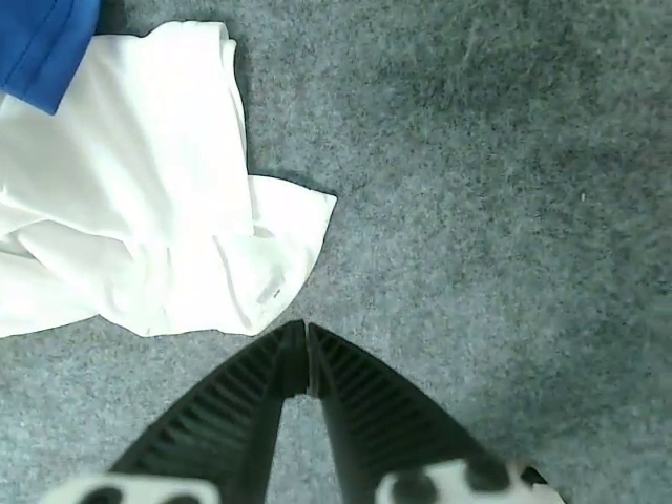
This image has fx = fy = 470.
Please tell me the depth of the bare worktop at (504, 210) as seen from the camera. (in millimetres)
217mm
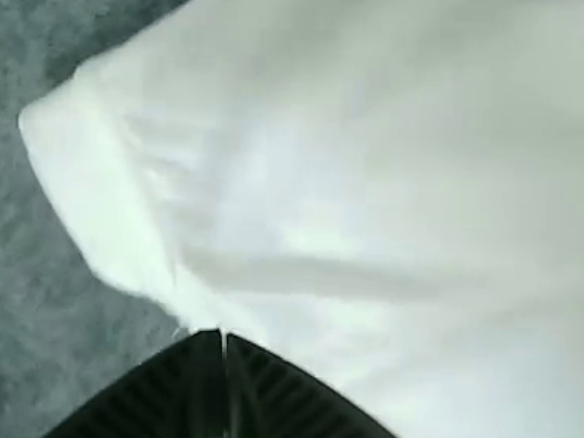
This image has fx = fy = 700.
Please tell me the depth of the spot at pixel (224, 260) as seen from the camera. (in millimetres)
215mm
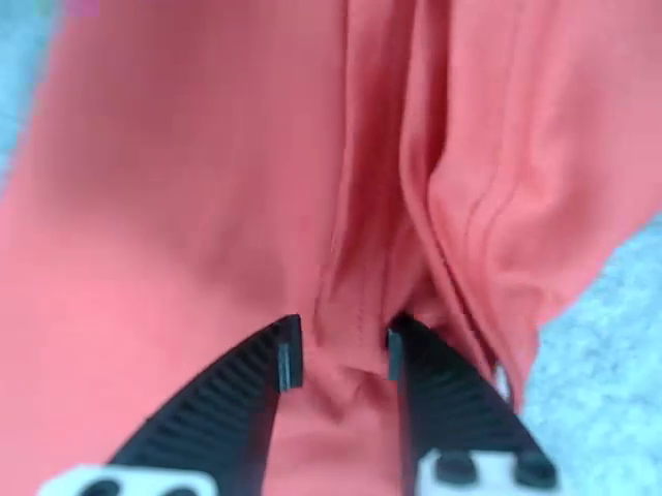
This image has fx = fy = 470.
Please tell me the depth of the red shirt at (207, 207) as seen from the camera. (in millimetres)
119mm
